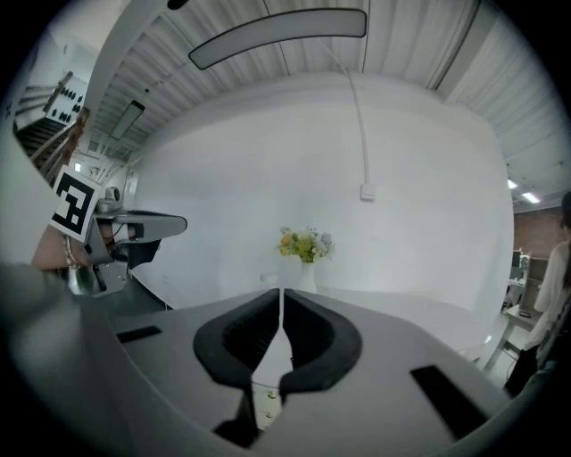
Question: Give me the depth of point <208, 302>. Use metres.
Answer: The depth of point <208, 302> is 0.967 m.

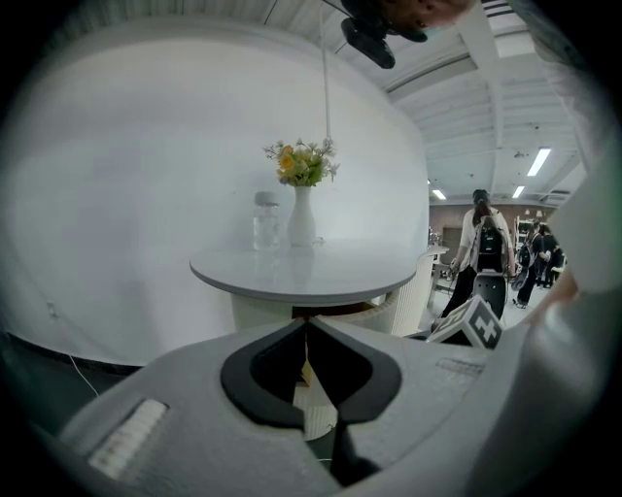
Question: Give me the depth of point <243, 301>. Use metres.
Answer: The depth of point <243, 301> is 0.252 m.

